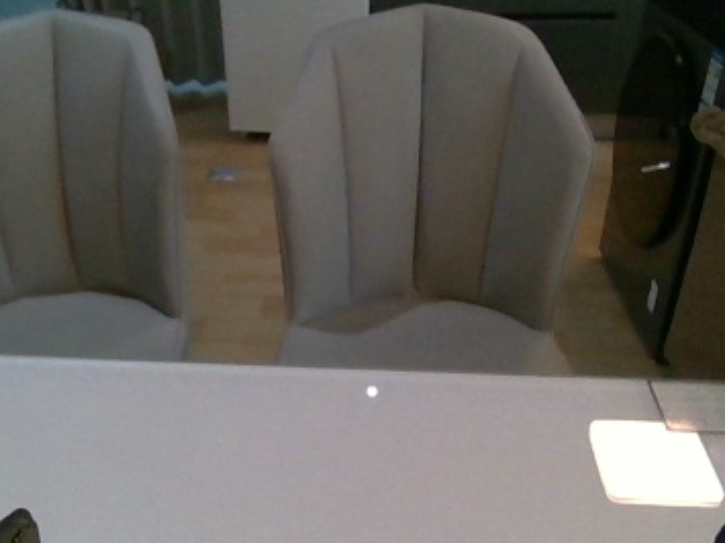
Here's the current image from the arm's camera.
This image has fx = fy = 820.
<question>Pixel 509,521 vs pixel 78,43, which is nearer the lens?
[A] pixel 509,521
[B] pixel 78,43</question>
<answer>[A]</answer>
<question>Quick check: how far is pixel 540,221 from pixel 519,529?
[A] 121 centimetres
[B] 230 centimetres
[C] 64 centimetres</question>
<answer>[C]</answer>
<question>Please tell me the depth of pixel 540,221 as seen from the camera.
[A] 63 centimetres
[B] 211 centimetres
[C] 384 centimetres
[D] 116 centimetres</question>
<answer>[D]</answer>
<question>Work out whether pixel 717,458 or pixel 489,201 is the more distant one.
[A] pixel 717,458
[B] pixel 489,201</question>
<answer>[B]</answer>
<question>How far does pixel 723,480 sit from pixel 717,458? Report lengths in centimetres. Round it.</question>
<answer>3 centimetres</answer>
